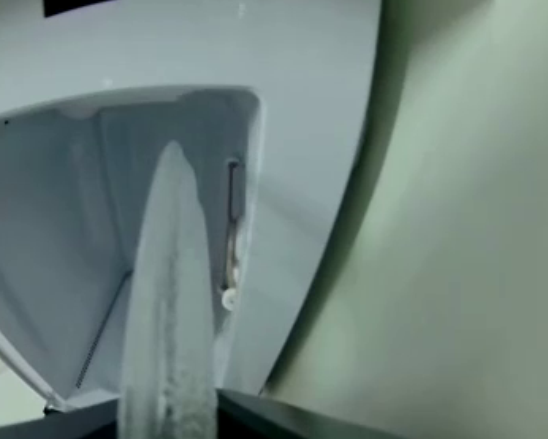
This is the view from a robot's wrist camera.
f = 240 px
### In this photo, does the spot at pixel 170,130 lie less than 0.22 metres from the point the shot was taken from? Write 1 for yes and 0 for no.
0

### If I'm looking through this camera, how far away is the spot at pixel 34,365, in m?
About 0.116 metres.

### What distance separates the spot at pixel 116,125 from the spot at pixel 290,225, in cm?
About 27.9 centimetres.

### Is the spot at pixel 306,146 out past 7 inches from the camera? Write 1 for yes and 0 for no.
0

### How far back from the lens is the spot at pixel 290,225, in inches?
About 3.9 inches.

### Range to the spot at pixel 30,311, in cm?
About 12.6 centimetres.

